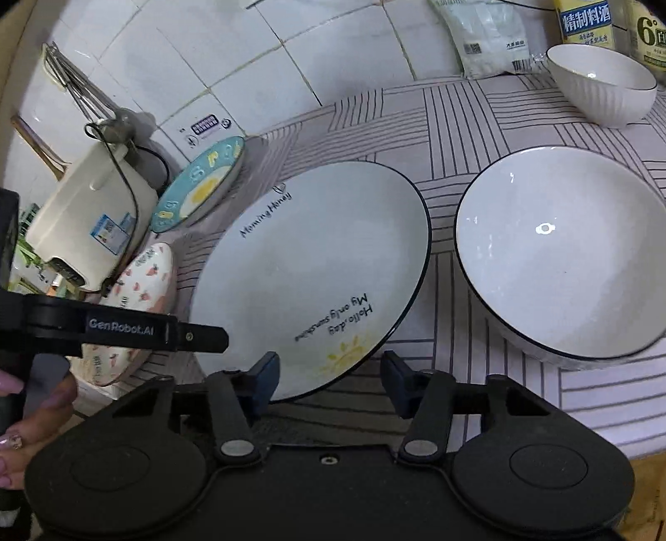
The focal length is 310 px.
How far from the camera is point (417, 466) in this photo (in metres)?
0.050

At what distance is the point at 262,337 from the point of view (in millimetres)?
218

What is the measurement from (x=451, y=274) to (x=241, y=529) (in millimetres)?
187

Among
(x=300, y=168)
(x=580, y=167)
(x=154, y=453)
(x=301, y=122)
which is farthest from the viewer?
(x=301, y=122)

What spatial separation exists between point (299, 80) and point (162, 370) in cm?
42.7

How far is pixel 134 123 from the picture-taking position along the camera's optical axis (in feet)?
1.556

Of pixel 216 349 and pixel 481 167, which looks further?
pixel 481 167

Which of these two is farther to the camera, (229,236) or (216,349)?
(229,236)

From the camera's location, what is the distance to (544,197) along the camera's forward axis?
0.468 ft

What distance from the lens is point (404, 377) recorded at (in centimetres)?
9.8

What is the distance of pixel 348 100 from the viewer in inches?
16.07

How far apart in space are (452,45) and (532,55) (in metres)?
0.118

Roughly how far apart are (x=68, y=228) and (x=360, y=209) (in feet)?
1.533

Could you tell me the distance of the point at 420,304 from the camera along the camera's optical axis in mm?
191

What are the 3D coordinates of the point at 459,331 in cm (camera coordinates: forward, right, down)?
(16.9, 7.4, 3.5)

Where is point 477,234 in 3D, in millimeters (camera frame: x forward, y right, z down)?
(136, 69, -17)

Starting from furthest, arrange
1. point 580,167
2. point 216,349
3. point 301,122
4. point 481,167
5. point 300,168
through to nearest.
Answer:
point 301,122, point 300,168, point 481,167, point 216,349, point 580,167

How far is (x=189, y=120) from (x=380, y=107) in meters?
0.345

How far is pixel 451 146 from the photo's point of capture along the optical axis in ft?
0.854

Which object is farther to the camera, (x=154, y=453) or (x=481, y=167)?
(x=481, y=167)

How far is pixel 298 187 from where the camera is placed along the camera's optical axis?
272 mm

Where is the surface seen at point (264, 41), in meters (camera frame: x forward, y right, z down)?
(0.347, -0.095, -0.330)

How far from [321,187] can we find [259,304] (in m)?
0.112
